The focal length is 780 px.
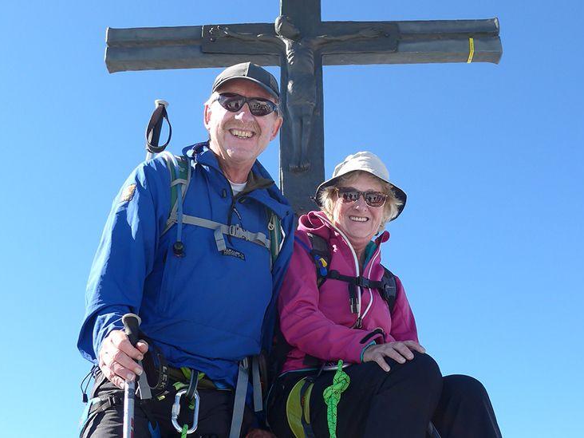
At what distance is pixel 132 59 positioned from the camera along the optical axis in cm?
575

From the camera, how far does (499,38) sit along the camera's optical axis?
583 centimetres

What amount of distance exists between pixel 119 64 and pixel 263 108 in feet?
7.87

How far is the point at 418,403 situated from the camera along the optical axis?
9.98 ft

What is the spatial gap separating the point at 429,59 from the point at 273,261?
2.95 meters

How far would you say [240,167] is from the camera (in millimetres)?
3754

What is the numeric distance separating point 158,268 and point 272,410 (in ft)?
2.64

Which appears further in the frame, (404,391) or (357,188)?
(357,188)

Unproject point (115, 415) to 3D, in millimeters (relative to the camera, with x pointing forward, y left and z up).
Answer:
(3007, 682, -758)

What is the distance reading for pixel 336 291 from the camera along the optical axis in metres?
3.76

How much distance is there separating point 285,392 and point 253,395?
0.14 m

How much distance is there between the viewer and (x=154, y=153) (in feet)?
12.9

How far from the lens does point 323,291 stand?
12.3ft

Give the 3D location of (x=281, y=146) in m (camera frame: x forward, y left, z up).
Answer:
(5.39, 0.07, 0.50)

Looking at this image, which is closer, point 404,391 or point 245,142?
point 404,391

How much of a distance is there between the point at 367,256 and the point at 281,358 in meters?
0.71

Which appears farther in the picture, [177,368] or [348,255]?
[348,255]

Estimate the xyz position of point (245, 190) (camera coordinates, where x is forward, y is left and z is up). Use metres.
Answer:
(3.66, 0.22, 0.13)

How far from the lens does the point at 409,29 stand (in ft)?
19.5

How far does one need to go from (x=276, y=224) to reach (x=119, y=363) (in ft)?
3.97

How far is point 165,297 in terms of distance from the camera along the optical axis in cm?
327
